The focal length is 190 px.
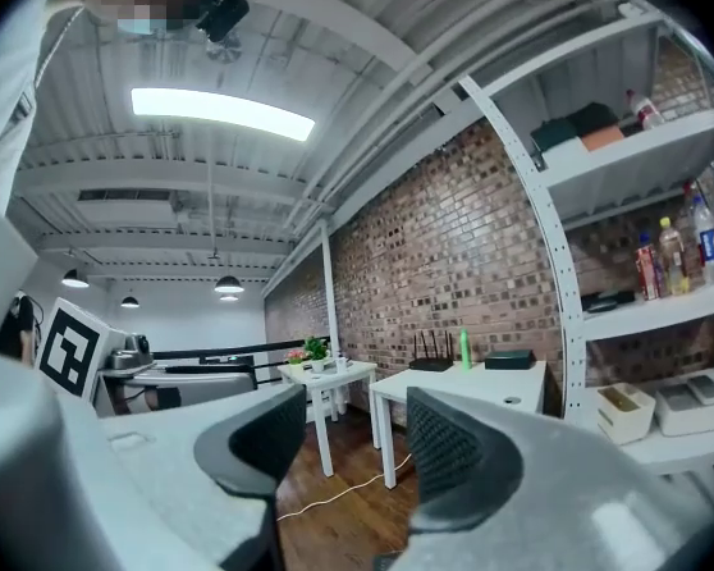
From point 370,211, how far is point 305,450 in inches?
94.47

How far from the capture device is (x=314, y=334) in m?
3.010

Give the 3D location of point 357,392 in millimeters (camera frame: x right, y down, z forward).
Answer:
(10, 1246, 2087)

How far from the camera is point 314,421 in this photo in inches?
75.32

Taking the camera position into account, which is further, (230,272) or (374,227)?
(230,272)

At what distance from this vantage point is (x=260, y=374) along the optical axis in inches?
208.48

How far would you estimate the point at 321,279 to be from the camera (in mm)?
2827

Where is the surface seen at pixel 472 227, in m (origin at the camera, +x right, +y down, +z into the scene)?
(0.763, -0.386, 1.150)

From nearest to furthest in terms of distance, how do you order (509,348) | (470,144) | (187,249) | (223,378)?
(223,378) → (509,348) → (470,144) → (187,249)

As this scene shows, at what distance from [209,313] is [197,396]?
20.705ft

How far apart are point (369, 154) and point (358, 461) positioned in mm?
2605

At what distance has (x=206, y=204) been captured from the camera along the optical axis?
2.215 m

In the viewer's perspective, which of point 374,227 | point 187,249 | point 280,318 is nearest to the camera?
point 374,227

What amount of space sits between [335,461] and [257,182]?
9.434 feet

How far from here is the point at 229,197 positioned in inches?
89.29

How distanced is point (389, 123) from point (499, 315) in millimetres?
1597

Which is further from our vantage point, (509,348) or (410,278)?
(410,278)

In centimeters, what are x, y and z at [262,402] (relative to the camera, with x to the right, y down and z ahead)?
(-4.0, 5.0, 7.1)

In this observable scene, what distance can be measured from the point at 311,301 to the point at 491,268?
102.12 inches

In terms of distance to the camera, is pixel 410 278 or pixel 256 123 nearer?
pixel 256 123

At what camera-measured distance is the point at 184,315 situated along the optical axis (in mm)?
4333

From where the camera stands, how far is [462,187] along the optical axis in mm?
1191

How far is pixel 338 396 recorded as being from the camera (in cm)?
213.3
